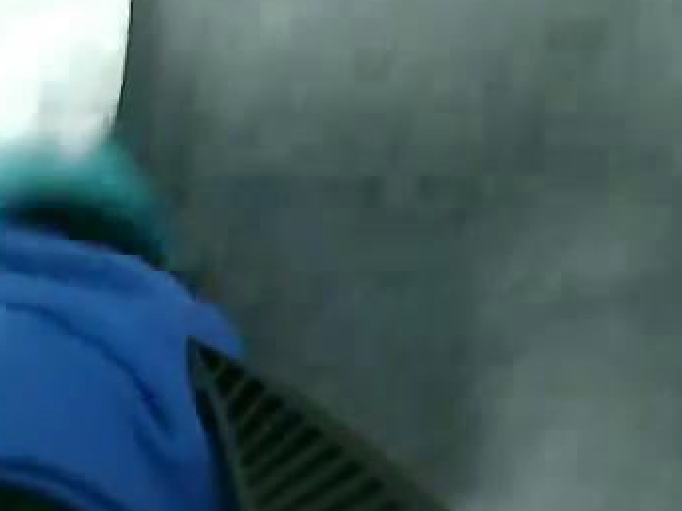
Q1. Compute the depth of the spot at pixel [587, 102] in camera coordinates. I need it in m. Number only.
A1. 0.275

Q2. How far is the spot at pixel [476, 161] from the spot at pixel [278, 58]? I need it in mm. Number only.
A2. 69

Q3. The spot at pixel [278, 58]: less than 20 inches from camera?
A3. Yes.

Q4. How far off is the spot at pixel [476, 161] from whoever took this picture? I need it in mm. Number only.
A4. 276

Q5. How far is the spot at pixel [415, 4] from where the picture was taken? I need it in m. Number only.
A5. 0.278

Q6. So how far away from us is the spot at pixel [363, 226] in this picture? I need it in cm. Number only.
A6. 27.7

